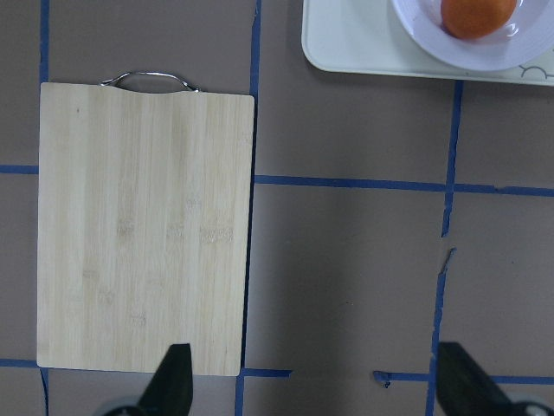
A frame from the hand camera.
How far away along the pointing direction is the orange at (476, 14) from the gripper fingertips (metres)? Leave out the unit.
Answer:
0.284
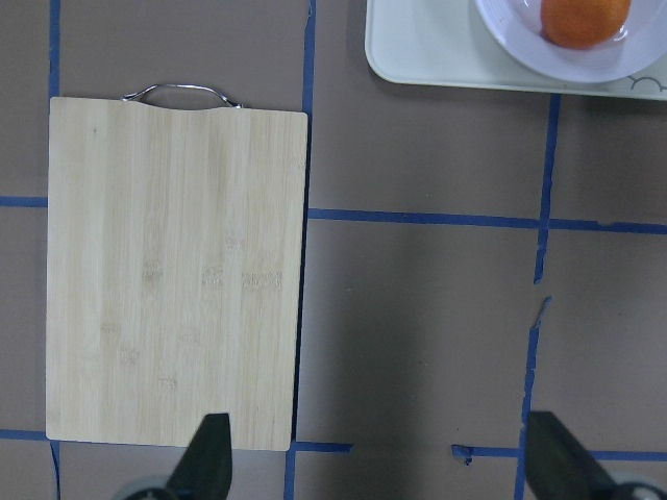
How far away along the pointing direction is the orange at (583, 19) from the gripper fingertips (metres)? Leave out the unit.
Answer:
0.282
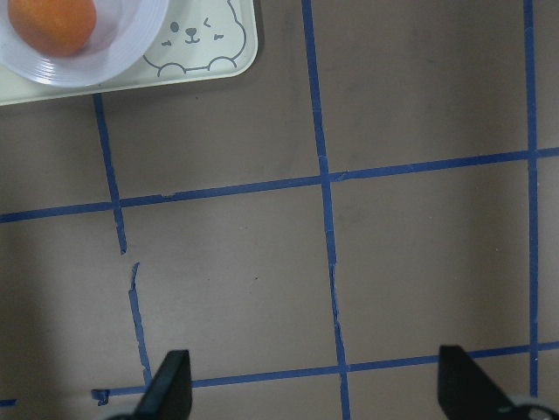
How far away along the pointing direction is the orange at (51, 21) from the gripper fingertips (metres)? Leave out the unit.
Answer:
0.250
